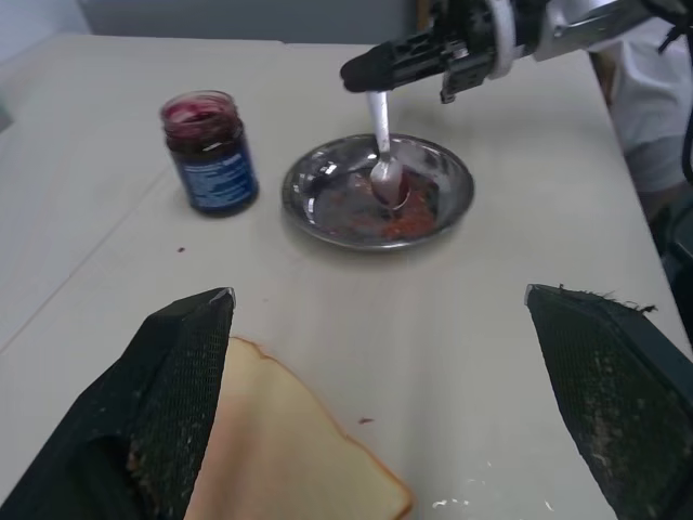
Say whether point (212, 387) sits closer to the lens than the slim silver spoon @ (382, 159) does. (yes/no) Yes.
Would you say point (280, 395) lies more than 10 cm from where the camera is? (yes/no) Yes.
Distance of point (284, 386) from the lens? About 21.3 cm.
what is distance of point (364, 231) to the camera About 30.3 cm.
